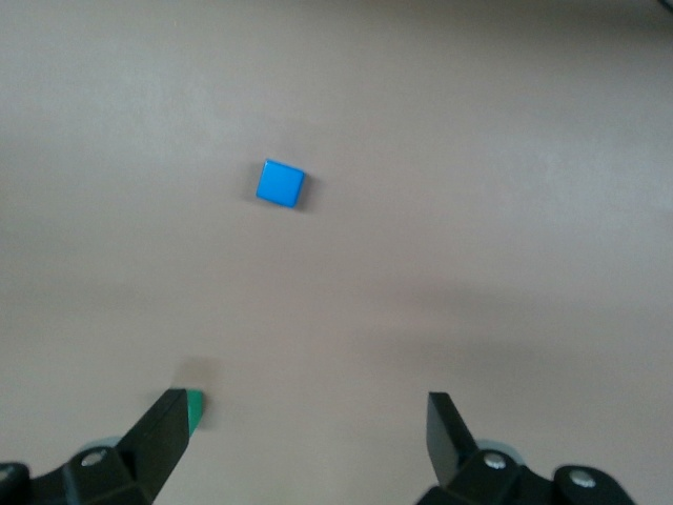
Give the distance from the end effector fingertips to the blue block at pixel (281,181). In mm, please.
369 mm
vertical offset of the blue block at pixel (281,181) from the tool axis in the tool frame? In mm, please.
up by 109 mm
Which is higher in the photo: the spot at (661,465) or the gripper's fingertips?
the gripper's fingertips
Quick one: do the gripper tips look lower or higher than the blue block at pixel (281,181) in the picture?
lower
